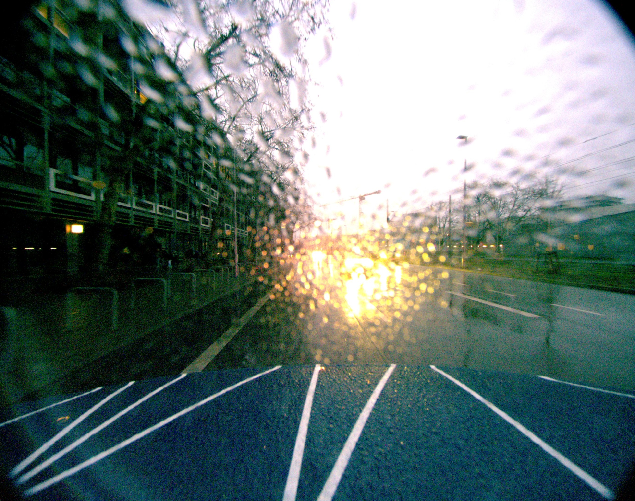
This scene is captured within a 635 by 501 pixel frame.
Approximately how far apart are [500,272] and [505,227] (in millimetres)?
59562

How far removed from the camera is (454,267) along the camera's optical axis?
1560cm

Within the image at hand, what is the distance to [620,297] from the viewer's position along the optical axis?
6.58 metres

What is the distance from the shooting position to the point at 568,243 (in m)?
36.9

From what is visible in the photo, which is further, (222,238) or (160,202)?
(222,238)

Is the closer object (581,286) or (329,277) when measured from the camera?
(581,286)

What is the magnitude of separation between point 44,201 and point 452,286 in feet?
62.3

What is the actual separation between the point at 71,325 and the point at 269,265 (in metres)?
20.1

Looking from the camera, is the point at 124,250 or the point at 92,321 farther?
the point at 124,250

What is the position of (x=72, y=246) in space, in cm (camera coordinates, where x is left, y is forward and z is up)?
(1454, 1319, 38)

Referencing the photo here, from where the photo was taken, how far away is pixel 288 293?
8.89 meters

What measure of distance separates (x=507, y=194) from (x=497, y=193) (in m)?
10.8

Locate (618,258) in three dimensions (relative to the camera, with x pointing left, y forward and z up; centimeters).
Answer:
(-3801, 2828, -72)

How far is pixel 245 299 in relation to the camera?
7.95 meters

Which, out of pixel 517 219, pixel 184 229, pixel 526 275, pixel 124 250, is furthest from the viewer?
pixel 517 219

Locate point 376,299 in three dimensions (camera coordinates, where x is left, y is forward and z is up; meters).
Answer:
(-1.88, 7.21, -1.51)

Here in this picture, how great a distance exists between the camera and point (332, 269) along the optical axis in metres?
18.3

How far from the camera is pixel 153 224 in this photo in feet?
59.2

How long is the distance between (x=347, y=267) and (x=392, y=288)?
535 cm

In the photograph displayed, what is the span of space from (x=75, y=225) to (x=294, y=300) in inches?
598

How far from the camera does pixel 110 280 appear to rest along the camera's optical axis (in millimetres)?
9973

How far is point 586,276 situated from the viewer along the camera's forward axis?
10237mm

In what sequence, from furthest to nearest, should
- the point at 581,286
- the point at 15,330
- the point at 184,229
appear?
the point at 184,229 > the point at 581,286 > the point at 15,330
